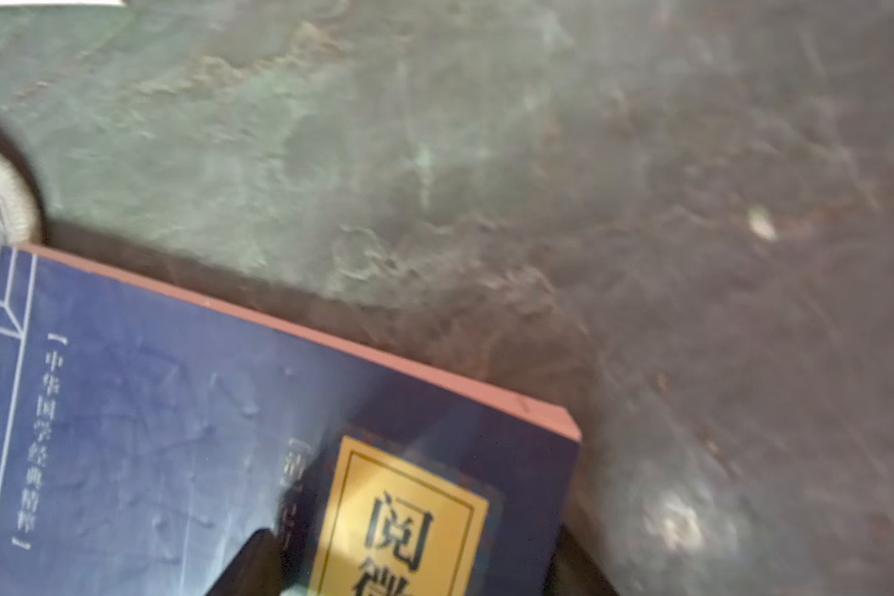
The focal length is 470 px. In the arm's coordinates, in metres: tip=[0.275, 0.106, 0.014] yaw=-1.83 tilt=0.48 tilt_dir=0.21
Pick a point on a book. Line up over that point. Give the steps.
Book: pixel (178, 421)
Where the gripper would land: (409, 561)
Error right in the image ≈ -0.051 m
Error up in the image ≈ 0.024 m
Image right, in the arm's axes = (cos(yaw), sin(yaw)) = (cos(-1.83), sin(-1.83)) = (-0.256, -0.967)
Image up, in the arm's axes = (-sin(yaw), cos(yaw)) = (0.967, -0.256)
Move = error right × image right + error up × image up = -0.051 × (-0.256, -0.967) + 0.024 × (0.967, -0.256) = (0.036, 0.043) m
Goal = tip + move = (0.275, 0.106) + (0.036, 0.043) = (0.311, 0.149) m
Length of the move = √(0.036² + 0.043²) = 0.056 m
Lined up before the move (within 0.02 m)? 0.056 ≥ 0.02, so no
